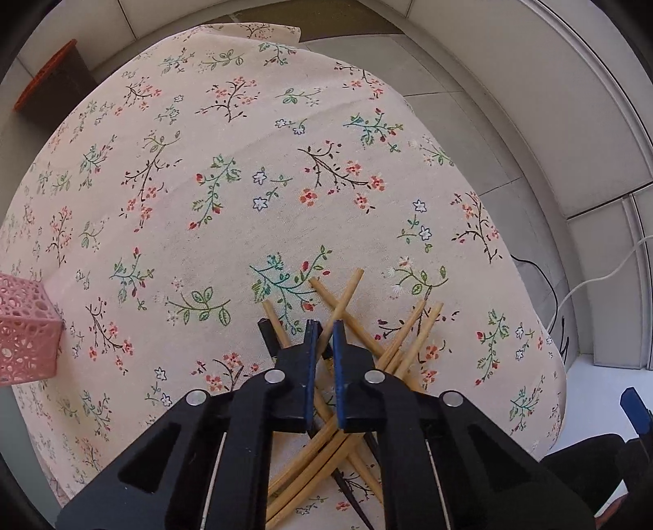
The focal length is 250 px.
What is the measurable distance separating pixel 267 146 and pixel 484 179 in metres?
0.53

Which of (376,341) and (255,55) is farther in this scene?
(255,55)

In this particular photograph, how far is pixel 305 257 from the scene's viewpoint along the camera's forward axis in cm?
14.4

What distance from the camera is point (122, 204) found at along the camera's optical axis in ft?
0.46

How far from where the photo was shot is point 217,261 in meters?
0.14

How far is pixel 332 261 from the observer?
0.14m

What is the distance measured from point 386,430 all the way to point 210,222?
14.3cm

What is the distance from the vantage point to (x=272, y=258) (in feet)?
0.47

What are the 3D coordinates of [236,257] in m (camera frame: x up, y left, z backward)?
(0.005, 0.053, -0.141)

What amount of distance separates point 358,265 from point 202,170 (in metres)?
0.12

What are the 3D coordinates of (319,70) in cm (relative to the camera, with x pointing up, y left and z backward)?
(16.9, 0.6, -16.9)

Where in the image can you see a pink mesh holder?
(25, 326)

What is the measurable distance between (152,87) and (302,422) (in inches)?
11.13

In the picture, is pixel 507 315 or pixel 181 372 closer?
pixel 181 372

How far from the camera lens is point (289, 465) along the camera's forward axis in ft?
0.39

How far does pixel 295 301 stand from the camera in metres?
0.14

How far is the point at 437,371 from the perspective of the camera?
0.461 feet

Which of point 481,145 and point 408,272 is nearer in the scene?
point 408,272
